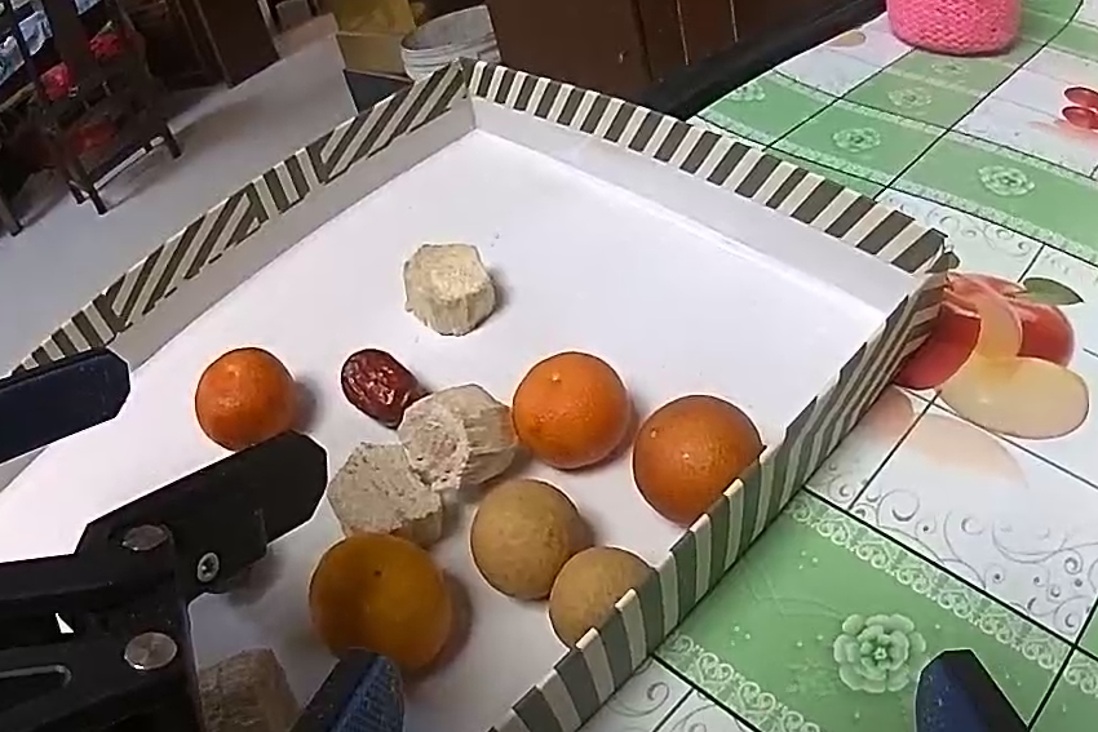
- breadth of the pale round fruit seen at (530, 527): 0.024 metres
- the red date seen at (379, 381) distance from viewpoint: 0.221 metres
